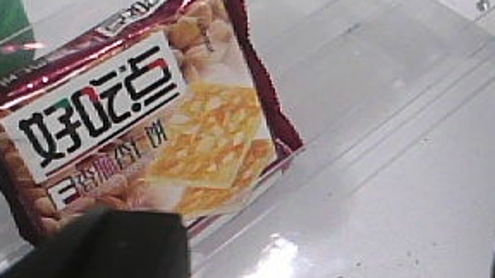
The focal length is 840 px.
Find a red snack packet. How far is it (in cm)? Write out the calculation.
Pixel: (153, 114)
Edge pixels: (6, 195), (263, 67)
Size in the image = sqrt((263 - 6)^2 + (195 - 67)^2) = 287 px
Actual size ≈ 13.7 cm
Depth = focal length * actual size / size in the image = 840 * 13.7 / 287 = 40.1 cm
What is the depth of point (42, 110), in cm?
35.7
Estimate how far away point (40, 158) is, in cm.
36.1
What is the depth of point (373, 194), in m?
0.472
